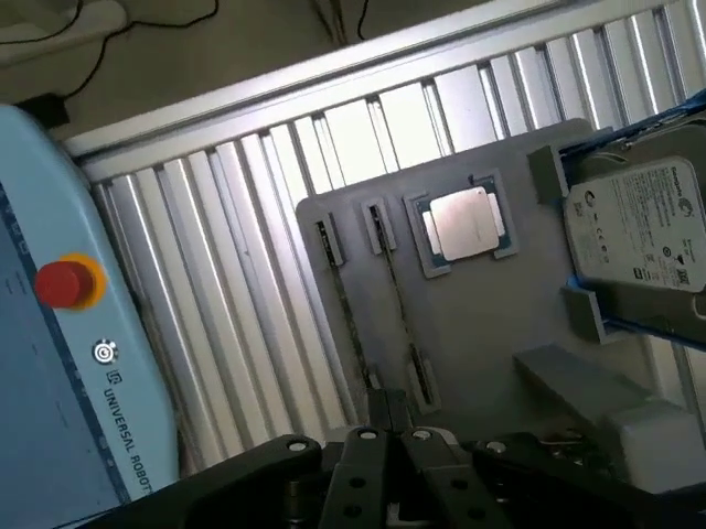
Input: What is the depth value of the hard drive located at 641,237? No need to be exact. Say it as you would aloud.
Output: eight inches
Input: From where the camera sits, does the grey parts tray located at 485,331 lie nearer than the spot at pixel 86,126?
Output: yep
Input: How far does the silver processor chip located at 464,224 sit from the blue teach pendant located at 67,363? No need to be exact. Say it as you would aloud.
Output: eleven inches
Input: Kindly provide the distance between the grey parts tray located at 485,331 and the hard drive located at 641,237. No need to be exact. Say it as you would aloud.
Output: five inches
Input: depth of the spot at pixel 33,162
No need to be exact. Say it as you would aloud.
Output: eleven inches
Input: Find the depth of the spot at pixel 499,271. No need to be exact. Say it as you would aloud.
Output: twelve inches
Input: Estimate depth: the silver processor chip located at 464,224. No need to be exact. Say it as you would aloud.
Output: eleven inches
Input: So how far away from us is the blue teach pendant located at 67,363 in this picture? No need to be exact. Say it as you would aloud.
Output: eleven inches
